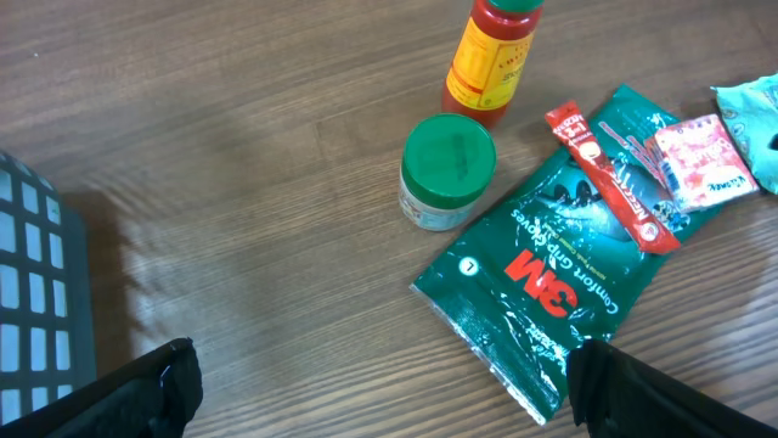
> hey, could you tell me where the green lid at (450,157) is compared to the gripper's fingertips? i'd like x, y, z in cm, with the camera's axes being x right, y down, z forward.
[4.3, -7.7, 18.1]
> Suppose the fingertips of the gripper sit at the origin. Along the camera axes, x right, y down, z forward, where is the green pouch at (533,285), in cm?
[11.6, 1.9, 22.1]
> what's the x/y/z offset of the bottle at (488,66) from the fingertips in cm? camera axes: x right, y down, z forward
[7.3, -14.6, 19.3]
